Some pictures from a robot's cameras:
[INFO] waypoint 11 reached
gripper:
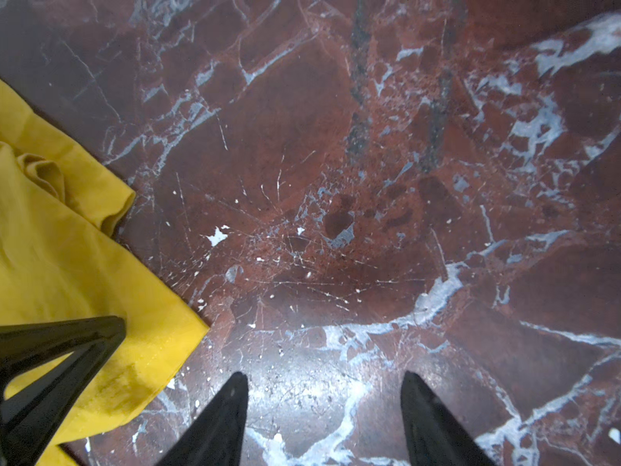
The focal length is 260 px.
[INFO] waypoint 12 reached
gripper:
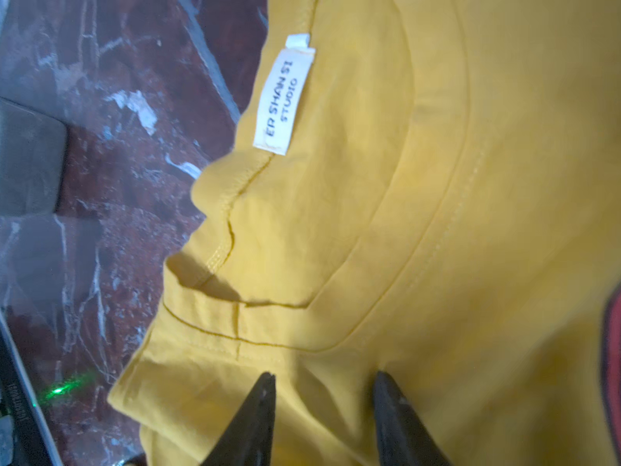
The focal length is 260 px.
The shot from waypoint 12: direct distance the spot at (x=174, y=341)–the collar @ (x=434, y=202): 133mm
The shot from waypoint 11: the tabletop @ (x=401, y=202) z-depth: 147mm
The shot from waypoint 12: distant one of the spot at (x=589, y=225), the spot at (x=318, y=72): the spot at (x=318, y=72)
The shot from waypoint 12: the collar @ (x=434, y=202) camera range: 85mm
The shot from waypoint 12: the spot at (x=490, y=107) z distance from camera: 78mm
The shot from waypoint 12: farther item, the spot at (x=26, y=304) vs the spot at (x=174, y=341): the spot at (x=26, y=304)
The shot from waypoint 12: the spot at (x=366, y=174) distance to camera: 95mm
